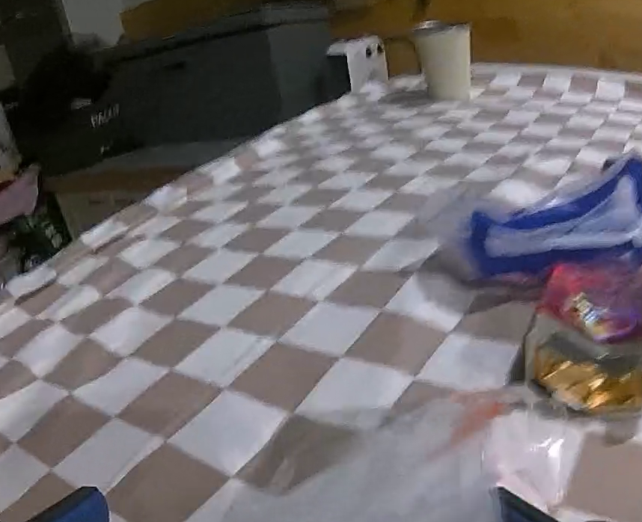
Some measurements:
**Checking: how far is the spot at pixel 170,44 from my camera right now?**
about 1.65m

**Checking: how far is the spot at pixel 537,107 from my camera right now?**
about 0.65m

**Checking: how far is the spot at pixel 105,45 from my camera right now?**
about 2.01m

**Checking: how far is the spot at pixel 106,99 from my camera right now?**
about 1.87m

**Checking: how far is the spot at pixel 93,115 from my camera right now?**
about 1.78m

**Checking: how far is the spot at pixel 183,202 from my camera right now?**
about 0.52m

